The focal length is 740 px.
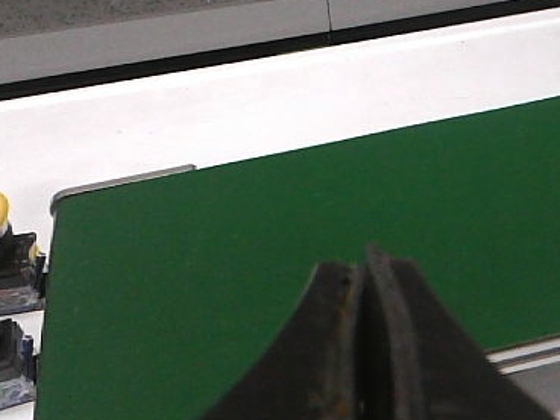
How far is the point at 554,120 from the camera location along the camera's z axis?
1.339 ft

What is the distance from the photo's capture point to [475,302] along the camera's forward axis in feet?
1.12

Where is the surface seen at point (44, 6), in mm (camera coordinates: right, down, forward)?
(-168, -146, 546)

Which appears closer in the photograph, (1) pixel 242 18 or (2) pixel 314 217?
(2) pixel 314 217

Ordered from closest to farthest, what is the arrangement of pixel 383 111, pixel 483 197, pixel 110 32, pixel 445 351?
pixel 445 351, pixel 483 197, pixel 383 111, pixel 110 32

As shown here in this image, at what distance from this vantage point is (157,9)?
1.830ft

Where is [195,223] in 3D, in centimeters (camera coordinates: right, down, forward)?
(-4.4, 0.7, 39.7)

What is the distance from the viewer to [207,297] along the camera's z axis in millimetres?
365

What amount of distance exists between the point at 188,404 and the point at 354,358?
0.24 metres

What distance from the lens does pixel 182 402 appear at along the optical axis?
1.087 feet

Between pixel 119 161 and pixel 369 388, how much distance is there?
45.2 centimetres

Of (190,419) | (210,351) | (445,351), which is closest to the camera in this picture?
(445,351)

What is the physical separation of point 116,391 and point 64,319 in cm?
5.0

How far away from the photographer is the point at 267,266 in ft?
1.22

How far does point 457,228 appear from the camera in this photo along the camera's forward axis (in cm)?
37.0

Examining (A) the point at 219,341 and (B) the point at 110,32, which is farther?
(B) the point at 110,32

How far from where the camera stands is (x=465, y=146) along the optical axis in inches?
15.97

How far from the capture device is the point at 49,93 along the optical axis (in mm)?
604

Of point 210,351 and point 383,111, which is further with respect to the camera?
point 383,111

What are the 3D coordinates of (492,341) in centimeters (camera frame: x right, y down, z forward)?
(9.3, 5.8, 32.6)

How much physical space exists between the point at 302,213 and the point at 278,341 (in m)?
0.30

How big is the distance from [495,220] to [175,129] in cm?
26.9

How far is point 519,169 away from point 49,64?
14.88 inches
